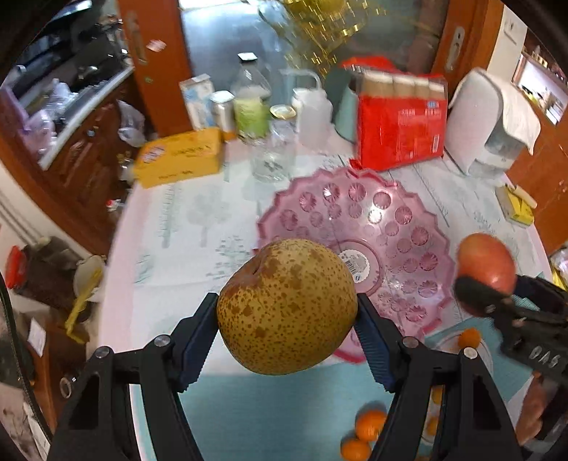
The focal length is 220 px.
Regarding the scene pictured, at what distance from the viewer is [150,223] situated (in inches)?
14.03

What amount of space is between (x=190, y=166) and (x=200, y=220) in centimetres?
11.5

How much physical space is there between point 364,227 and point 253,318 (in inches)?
11.15

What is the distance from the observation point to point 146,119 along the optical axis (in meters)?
1.40

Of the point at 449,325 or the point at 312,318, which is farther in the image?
the point at 449,325

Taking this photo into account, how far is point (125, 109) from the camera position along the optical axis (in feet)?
3.68

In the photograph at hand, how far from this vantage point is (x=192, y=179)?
1.343 ft

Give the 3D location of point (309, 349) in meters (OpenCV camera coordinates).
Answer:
(0.010, 0.047, 0.080)

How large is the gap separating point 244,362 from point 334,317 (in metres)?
0.04

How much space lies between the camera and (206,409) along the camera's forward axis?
0.21 m

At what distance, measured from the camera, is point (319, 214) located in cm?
30.9

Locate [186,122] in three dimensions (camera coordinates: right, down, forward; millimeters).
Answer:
(-233, -264, 461)

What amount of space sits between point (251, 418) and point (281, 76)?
0.62 m

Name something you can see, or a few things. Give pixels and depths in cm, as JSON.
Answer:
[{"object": "speckled pear", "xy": [287, 308], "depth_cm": 7.8}]

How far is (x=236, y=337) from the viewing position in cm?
8.2

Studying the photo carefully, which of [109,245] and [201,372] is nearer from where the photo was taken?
[201,372]

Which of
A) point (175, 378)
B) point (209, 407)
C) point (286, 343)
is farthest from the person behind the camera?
point (209, 407)

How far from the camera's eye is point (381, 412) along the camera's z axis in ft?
0.64
